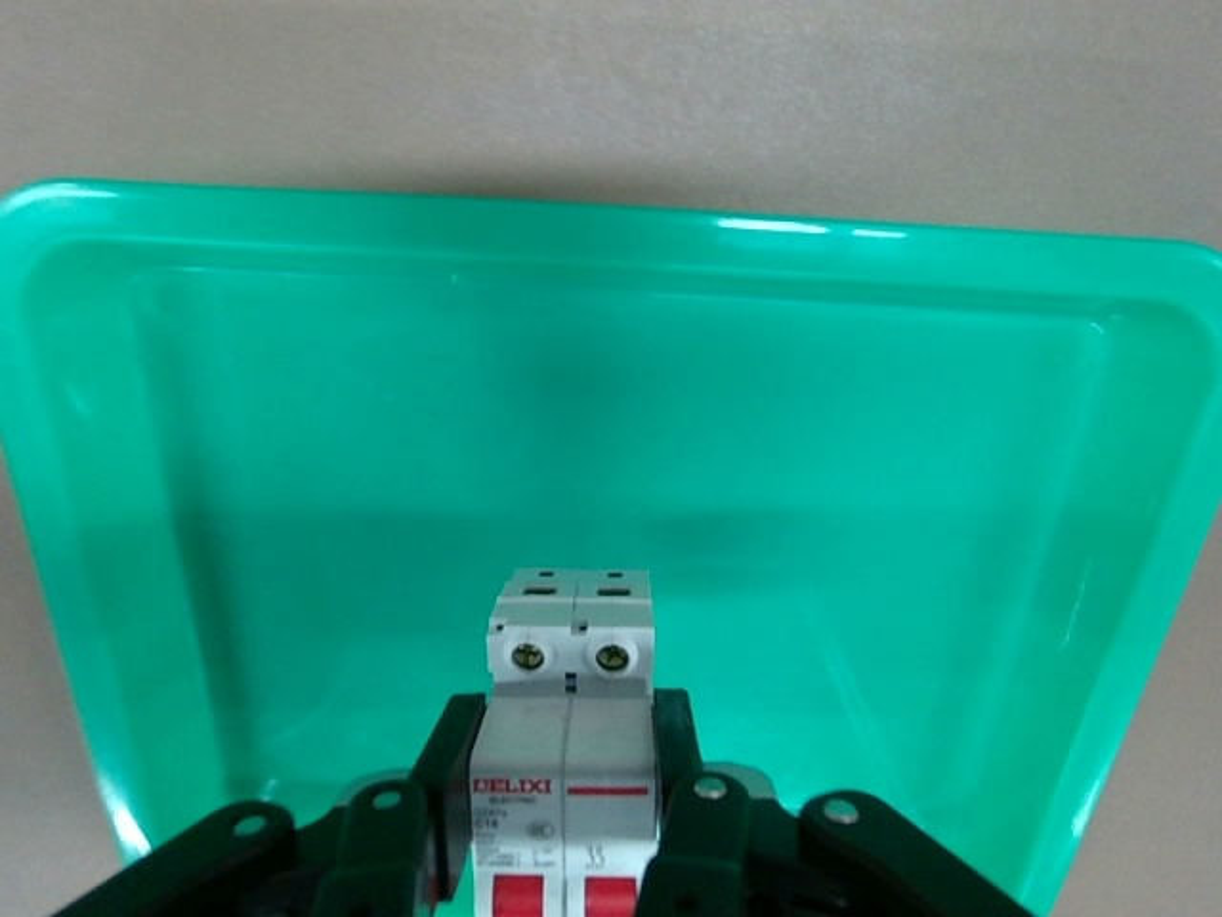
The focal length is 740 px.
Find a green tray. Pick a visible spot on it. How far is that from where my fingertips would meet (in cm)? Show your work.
Where the fingertips would meet: at (567, 730), depth: about 16.4 cm
Green tray: at (905, 467), depth: about 22.3 cm
Ahead = object depth - fingertip depth = 22.3 - 16.4 = 5.9 cm
Right of the fingertips: about 9.9 cm
Down from the fingertips: about -5.8 cm
Total distance = sqrt(ahead^2 + right^2 + down^2) = sqrt(5.9^2 + 9.9^2 + (-5.8)^2) = 12.9 cm
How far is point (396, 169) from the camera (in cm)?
19.3
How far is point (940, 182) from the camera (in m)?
0.19
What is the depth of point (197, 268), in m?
0.20
